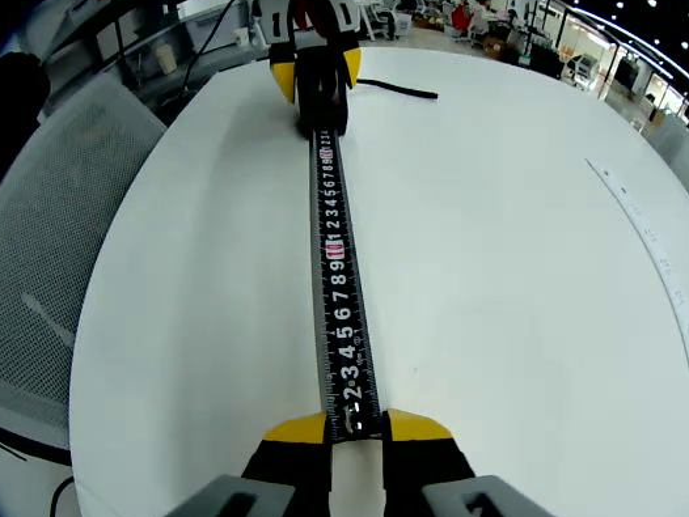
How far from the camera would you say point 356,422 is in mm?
106

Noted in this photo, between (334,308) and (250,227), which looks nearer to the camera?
(334,308)

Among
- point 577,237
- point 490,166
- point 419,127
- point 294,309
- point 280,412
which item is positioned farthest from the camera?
point 419,127

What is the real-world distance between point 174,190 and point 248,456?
0.783 ft

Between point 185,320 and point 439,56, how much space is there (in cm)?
63.9

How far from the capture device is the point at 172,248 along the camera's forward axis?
18.9cm

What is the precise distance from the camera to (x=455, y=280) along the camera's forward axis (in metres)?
0.160

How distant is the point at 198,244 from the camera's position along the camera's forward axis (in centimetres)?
18.9

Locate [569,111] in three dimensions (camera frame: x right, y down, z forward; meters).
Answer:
(0.425, -0.303, 0.348)

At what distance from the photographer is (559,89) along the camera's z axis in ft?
1.443

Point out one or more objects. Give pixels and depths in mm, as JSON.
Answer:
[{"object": "blade", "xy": [337, 261], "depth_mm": 162}]

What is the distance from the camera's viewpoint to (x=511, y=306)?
147 millimetres

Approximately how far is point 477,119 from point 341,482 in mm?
368

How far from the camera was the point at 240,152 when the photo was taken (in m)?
0.253

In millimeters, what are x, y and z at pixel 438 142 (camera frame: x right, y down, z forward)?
(90, -117, 245)

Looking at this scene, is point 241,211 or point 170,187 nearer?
point 241,211

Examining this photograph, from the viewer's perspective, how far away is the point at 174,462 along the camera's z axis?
10.4 cm

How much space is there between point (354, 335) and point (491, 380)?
0.263ft
